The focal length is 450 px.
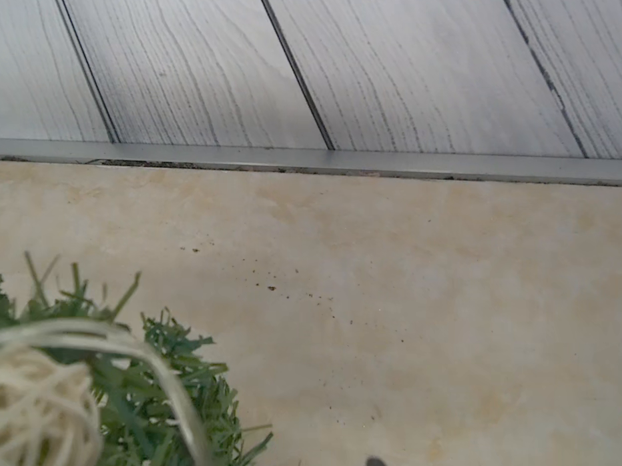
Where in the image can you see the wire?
(183, 412)

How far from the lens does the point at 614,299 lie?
13.68 inches

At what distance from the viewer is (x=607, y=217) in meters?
0.376

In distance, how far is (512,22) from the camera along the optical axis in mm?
304

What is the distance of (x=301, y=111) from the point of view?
397 mm

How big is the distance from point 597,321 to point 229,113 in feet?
1.107

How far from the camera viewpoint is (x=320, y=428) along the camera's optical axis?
1.056ft

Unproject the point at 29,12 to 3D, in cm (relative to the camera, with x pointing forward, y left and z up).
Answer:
(35.6, 23.6, 17.2)

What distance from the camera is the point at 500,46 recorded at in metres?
0.317

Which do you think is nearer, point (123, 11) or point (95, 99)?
point (123, 11)

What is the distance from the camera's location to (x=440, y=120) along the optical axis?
0.380 meters

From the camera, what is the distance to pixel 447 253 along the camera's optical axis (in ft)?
1.223

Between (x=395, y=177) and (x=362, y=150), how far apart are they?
40mm

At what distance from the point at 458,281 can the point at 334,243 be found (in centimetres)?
10.2

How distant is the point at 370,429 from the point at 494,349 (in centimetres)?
10.6

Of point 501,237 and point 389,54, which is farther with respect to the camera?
point 501,237

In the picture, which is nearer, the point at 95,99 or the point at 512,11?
the point at 512,11

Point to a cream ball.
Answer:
[9, 425]

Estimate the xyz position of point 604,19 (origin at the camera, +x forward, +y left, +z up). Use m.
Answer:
(0.291, -0.188, 0.129)
